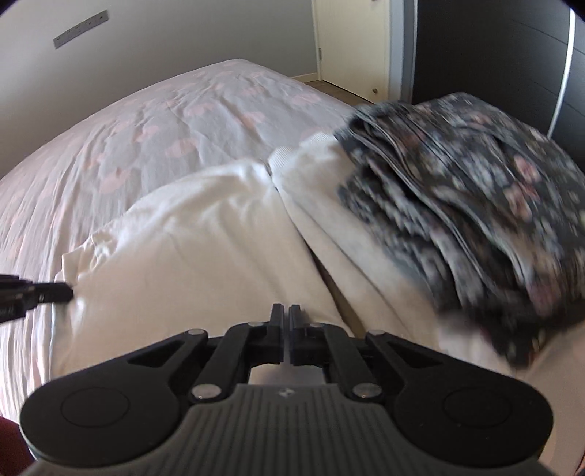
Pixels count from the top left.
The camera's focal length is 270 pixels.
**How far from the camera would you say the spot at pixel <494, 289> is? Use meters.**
Roughly 0.090m

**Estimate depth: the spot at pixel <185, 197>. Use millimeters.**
Roughly 244mm

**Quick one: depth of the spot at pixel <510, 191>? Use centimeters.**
Roughly 11.8cm

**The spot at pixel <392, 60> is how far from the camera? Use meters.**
Roughly 1.261m

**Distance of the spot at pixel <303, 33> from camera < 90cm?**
No

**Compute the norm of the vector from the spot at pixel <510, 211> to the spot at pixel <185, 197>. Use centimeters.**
Roughly 25.6cm

